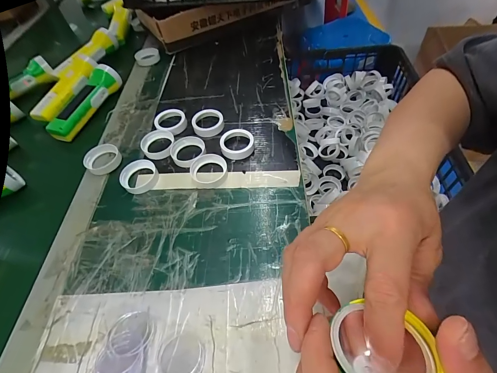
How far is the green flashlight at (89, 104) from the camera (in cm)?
50.0
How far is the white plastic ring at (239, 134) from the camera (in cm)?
41.8
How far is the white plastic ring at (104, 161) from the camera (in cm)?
42.9
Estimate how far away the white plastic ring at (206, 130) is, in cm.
45.4
